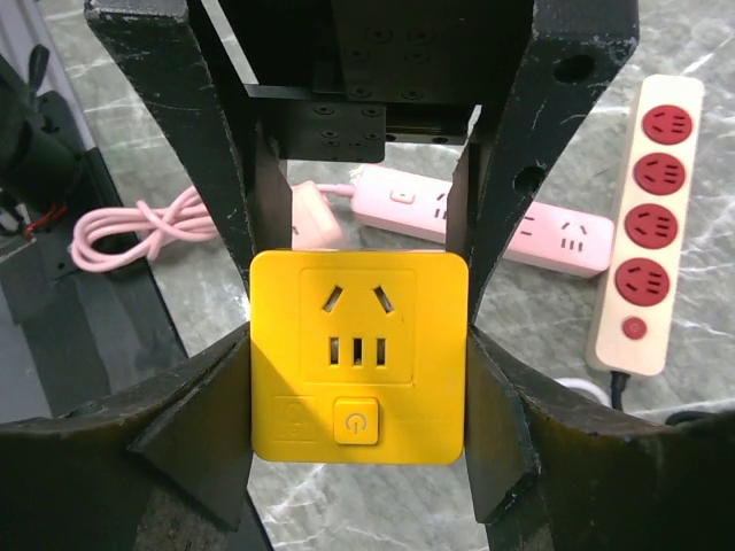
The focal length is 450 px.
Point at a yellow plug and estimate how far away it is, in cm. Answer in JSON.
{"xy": [358, 332], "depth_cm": 12.2}
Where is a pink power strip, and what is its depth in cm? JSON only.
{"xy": [559, 240], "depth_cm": 34.2}
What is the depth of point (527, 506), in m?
0.075
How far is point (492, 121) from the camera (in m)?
0.112
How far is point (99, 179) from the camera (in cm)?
43.0
